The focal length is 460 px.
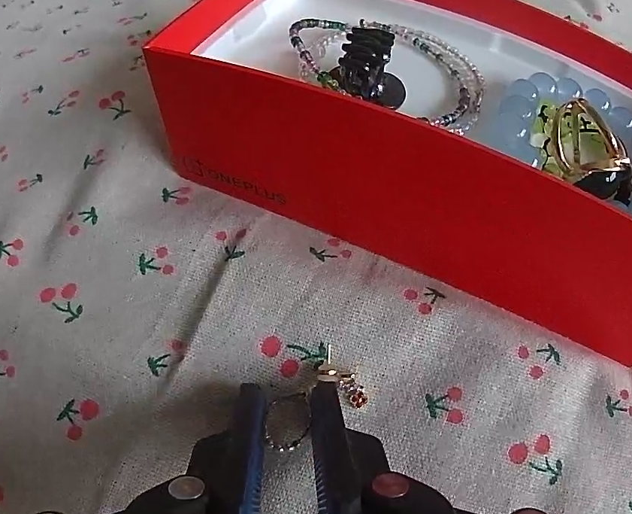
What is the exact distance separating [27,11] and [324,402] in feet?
1.13

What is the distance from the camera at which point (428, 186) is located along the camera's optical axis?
0.374 feet

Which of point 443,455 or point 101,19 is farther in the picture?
point 101,19

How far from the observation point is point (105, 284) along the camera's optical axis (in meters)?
0.14

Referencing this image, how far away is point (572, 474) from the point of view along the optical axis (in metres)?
0.11

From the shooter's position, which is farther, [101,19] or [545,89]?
[101,19]

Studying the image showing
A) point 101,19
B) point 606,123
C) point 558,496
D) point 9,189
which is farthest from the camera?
point 101,19

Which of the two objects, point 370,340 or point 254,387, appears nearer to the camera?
point 254,387

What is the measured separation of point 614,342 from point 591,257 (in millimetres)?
40

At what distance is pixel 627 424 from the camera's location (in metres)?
0.11

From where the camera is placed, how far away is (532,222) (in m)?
0.11

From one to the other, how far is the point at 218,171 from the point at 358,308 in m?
0.06

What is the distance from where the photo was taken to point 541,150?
12.3 centimetres

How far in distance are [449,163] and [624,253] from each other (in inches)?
2.00

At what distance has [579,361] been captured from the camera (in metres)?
0.13

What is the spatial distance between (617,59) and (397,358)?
0.14 metres

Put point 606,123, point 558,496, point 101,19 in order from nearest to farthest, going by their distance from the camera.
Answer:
point 558,496 → point 606,123 → point 101,19

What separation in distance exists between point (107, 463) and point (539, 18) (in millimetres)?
207

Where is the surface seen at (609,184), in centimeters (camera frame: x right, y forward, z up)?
(8.5, 11.3, 2.2)

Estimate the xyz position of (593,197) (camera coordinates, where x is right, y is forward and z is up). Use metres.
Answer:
(0.064, 0.092, 0.014)

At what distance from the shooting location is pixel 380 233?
5.40 inches

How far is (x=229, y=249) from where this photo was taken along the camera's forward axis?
0.14 metres

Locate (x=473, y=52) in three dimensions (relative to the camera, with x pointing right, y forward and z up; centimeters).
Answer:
(5.9, 15.3, 7.6)
